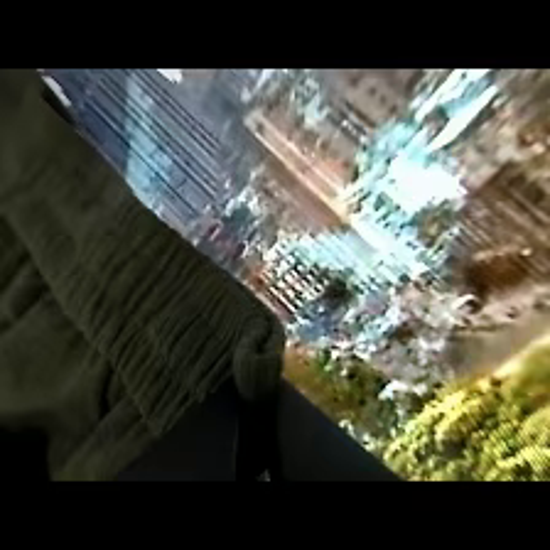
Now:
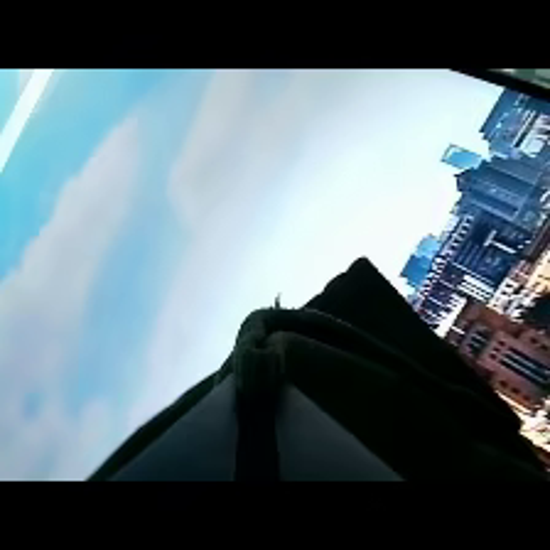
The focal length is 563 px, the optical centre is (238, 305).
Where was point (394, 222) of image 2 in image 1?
out of view
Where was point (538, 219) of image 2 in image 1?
out of view
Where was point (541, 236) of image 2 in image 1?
out of view
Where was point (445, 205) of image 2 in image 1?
out of view
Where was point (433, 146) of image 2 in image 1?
out of view
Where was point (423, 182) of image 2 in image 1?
out of view
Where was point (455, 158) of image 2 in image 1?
out of view
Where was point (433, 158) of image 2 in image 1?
out of view
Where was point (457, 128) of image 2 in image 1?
out of view
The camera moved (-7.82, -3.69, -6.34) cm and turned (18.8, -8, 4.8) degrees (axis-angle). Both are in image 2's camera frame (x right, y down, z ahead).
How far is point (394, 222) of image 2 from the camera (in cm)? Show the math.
In image 1: out of view, so can't triangulate
Depth: about 39.2 cm
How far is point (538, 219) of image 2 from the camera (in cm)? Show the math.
In image 1: out of view, so can't triangulate
Depth: about 34.9 cm
